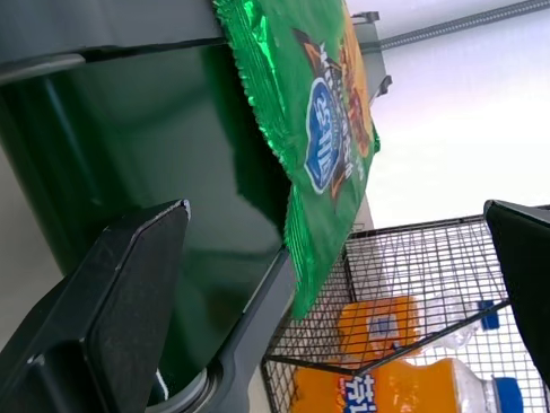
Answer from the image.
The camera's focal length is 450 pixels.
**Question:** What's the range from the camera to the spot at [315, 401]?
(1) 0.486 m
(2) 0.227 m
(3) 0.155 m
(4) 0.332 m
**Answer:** (4)

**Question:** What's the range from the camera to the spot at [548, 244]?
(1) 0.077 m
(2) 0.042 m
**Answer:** (1)

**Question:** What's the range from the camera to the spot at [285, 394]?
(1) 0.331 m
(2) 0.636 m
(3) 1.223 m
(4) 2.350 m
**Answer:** (1)

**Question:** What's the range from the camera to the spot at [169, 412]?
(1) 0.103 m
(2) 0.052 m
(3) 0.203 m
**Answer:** (1)

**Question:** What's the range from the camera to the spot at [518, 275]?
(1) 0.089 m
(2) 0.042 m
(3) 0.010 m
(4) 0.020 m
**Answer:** (1)

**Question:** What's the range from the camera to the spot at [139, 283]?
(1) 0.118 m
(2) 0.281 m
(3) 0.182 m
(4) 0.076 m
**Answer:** (4)

